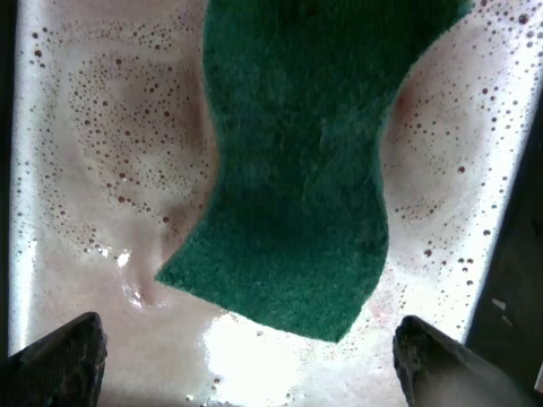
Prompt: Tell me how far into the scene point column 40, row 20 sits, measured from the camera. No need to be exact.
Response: About 12 cm.

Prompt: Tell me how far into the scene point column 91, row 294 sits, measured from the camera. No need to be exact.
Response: About 14 cm.

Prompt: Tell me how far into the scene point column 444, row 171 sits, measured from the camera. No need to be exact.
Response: About 14 cm.

